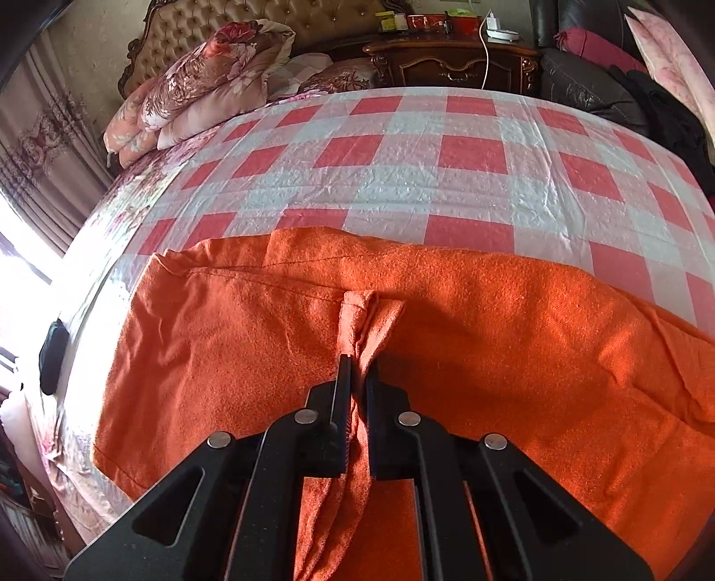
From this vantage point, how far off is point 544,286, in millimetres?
By my estimate, point 544,286 is 103 mm from the camera.

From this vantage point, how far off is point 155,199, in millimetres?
By my estimate, point 155,199 is 631 mm from the camera.

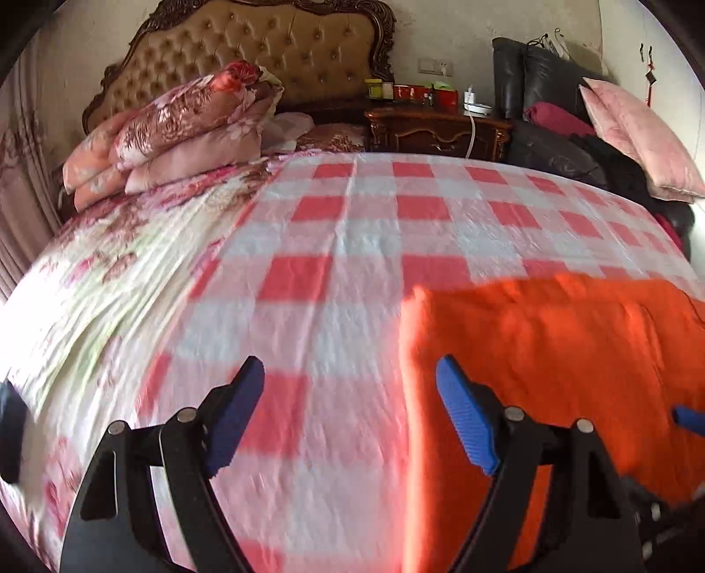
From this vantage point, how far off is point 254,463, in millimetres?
By my estimate, point 254,463 is 123 mm from the camera.

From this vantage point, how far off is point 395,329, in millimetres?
By my estimate, point 395,329 is 180 mm from the camera.

